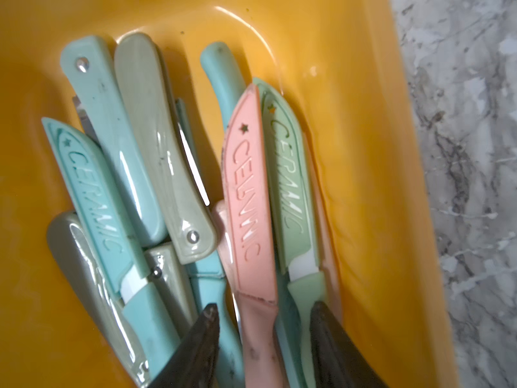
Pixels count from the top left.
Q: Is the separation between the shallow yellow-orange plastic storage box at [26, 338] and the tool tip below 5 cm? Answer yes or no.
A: No.
